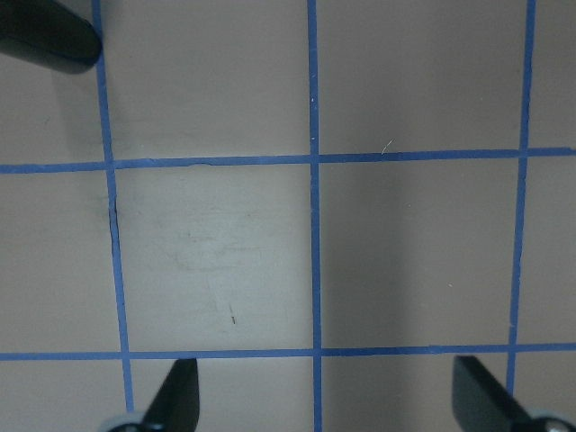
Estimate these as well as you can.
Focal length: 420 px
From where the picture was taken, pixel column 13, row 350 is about 0.53 m away.
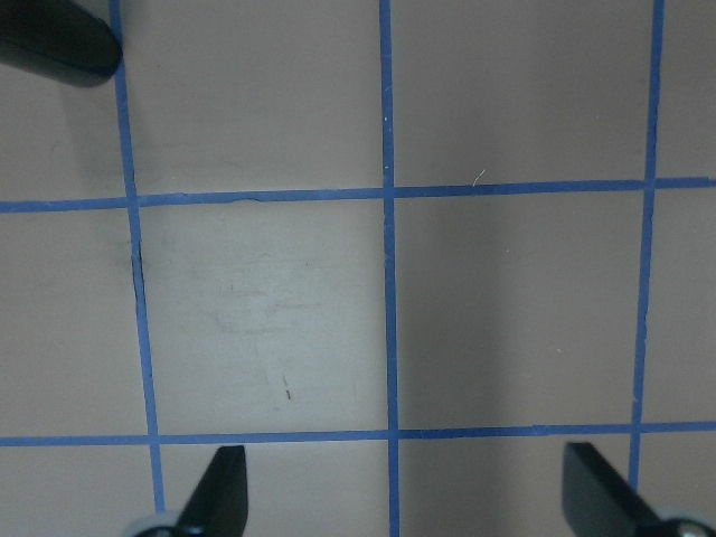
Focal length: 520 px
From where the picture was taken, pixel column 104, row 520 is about 0.54 m away.
